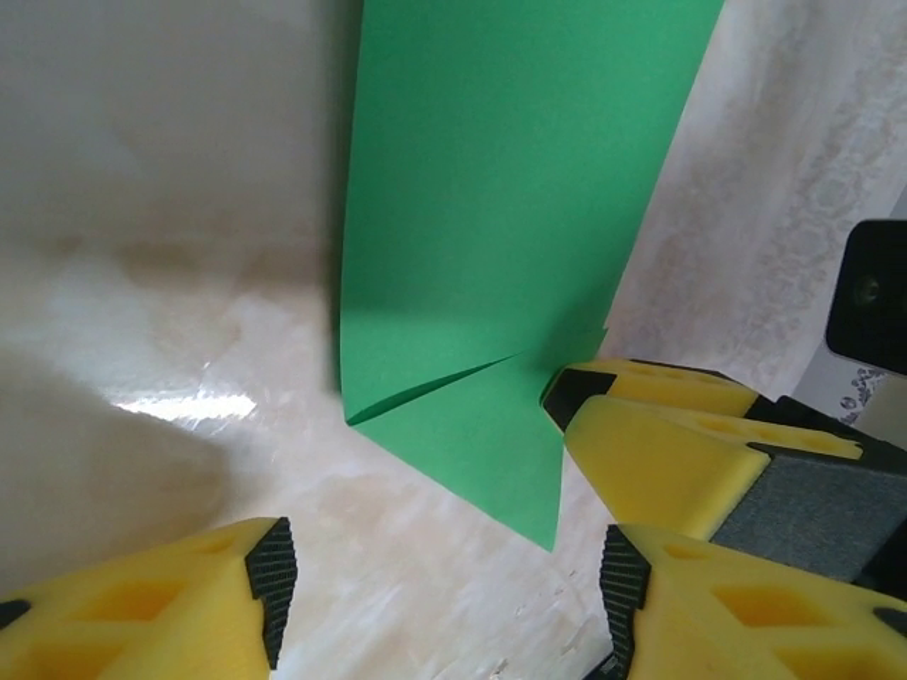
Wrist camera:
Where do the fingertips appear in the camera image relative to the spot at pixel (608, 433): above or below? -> below
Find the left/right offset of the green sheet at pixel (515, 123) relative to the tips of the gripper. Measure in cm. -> right: 1.2 cm
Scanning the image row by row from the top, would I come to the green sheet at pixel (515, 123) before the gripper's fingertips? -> yes
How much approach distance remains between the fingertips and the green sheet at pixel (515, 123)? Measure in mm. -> ~44 mm
